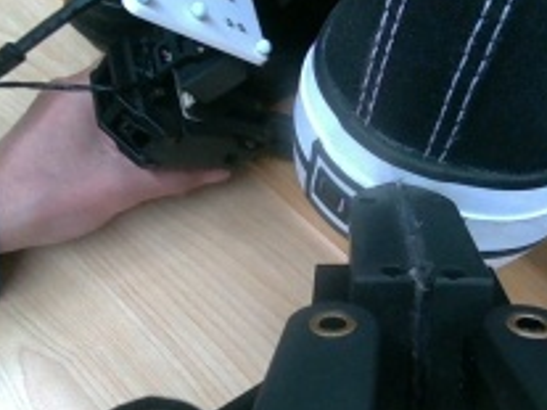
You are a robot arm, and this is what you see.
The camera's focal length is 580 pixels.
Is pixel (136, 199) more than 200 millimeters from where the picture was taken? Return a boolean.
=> True
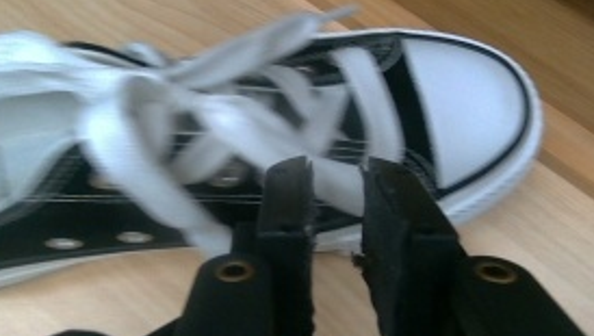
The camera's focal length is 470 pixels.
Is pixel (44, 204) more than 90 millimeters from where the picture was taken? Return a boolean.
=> True
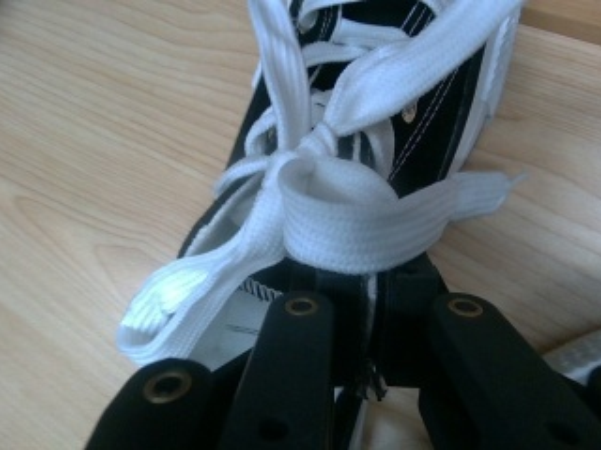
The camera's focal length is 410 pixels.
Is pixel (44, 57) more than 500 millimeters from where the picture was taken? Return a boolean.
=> False
